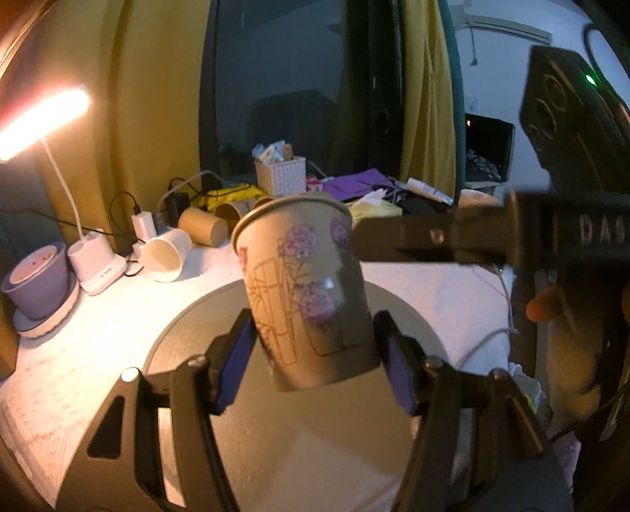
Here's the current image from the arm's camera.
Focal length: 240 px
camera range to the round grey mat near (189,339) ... 23.1cm.
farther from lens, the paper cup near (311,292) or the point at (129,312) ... The point at (129,312).
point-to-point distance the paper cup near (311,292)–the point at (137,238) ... 44.5cm.
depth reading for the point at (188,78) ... 32.9cm.
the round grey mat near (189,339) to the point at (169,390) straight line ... 19.5cm.
